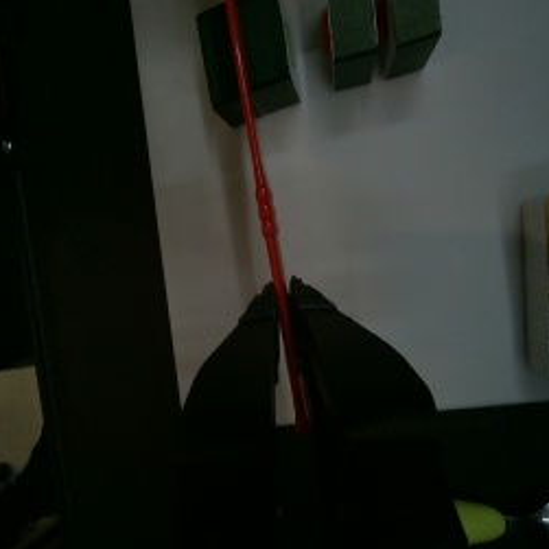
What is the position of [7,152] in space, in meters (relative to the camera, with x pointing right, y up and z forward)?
(-0.182, 0.063, 0.231)

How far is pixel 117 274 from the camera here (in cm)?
22.1

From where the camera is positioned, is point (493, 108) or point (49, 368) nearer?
point (493, 108)

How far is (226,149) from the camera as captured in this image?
0.664 feet

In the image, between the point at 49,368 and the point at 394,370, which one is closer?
the point at 394,370

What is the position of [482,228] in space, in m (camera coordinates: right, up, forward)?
(0.109, 0.018, 0.180)

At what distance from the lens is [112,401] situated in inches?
8.96

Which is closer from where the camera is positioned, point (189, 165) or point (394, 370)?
point (394, 370)

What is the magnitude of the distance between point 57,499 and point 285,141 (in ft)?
0.804

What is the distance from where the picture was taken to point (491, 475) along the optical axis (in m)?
0.189

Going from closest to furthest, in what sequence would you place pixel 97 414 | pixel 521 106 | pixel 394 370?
pixel 394 370 < pixel 521 106 < pixel 97 414

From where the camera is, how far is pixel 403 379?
79 millimetres

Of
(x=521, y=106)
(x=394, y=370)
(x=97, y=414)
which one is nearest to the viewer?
(x=394, y=370)

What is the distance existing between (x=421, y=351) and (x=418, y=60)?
0.113 m

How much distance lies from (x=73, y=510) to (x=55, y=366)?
0.079 metres

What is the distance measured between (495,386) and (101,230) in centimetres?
24.3

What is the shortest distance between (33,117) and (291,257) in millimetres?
186

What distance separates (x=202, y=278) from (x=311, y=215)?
0.072 m

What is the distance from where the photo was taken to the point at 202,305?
21.1 centimetres

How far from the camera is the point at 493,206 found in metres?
0.178

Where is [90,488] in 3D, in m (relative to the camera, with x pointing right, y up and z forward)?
(-0.128, -0.112, 0.236)

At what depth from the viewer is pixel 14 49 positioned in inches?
8.90

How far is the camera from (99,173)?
219 millimetres
